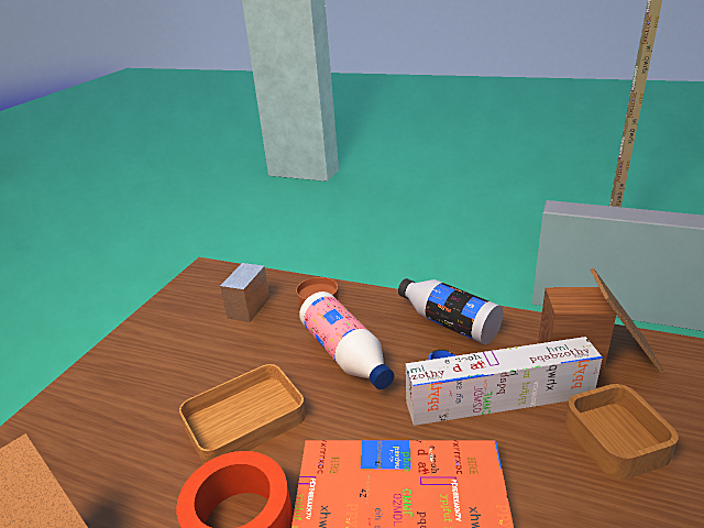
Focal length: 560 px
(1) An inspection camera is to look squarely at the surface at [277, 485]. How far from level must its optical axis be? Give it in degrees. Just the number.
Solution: 90
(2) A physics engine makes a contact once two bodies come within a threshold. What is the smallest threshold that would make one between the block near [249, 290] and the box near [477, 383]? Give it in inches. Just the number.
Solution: 11.8
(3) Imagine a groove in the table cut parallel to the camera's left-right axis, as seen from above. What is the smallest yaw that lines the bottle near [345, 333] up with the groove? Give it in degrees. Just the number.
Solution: 60
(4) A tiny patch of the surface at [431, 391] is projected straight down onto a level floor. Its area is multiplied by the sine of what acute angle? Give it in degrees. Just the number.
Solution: 0
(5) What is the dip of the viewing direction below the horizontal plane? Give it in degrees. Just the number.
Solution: 31
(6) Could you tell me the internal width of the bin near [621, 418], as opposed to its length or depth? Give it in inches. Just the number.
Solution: 2.9
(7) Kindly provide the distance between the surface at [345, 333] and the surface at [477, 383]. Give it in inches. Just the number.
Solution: 7.3
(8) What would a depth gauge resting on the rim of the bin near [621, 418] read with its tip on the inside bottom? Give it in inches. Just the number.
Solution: 1.1
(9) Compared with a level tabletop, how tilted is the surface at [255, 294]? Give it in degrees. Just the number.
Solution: 90
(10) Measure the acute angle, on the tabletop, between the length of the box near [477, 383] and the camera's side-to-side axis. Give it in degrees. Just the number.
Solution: 8
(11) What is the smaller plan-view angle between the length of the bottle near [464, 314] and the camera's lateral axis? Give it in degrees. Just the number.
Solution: 43
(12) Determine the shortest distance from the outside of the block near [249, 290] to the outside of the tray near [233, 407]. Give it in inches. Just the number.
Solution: 5.6
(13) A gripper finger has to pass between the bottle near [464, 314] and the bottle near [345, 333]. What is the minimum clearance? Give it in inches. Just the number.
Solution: 3.8
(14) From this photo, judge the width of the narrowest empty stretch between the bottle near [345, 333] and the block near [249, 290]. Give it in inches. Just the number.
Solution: 3.6
